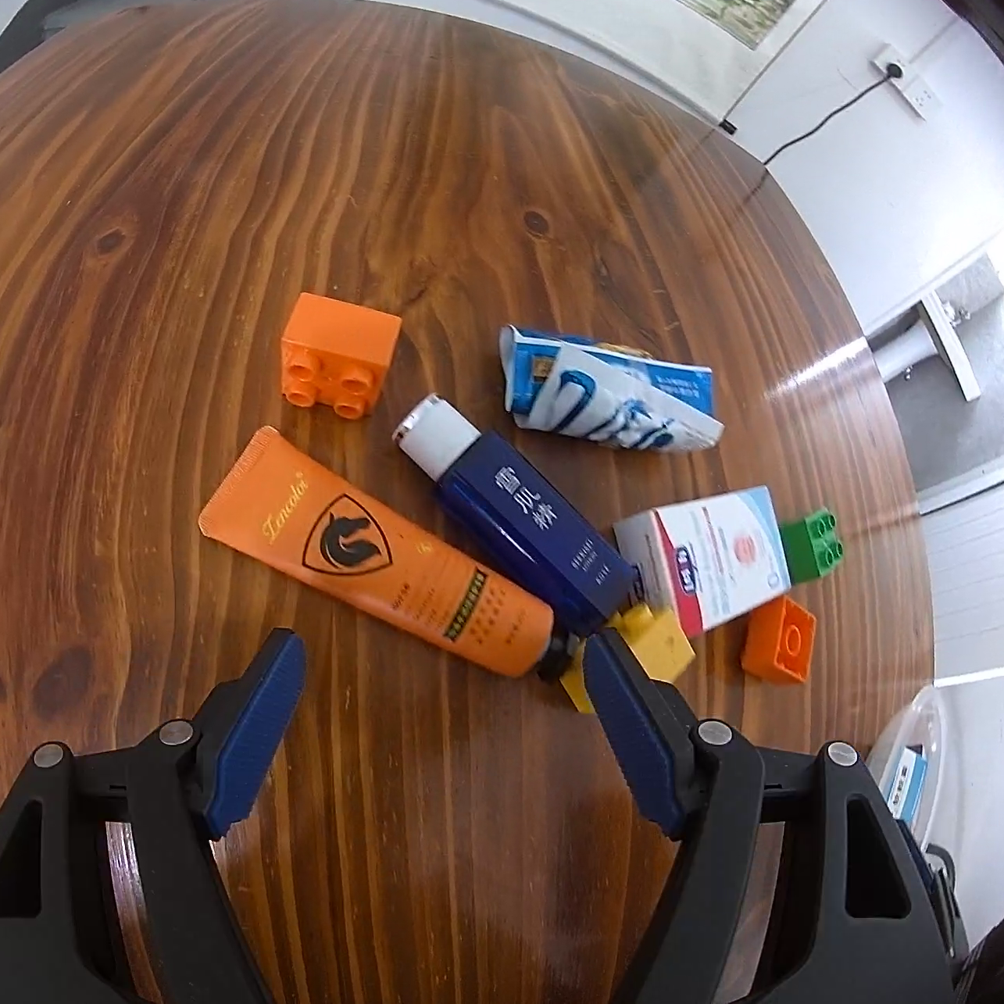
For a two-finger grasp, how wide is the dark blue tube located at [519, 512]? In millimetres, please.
26
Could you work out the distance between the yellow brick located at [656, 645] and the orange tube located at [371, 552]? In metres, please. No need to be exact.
0.08
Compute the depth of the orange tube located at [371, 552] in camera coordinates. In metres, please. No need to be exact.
0.11
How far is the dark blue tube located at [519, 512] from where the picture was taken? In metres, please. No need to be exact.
0.12
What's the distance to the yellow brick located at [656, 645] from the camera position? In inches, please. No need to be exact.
5
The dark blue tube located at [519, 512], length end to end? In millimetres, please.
77
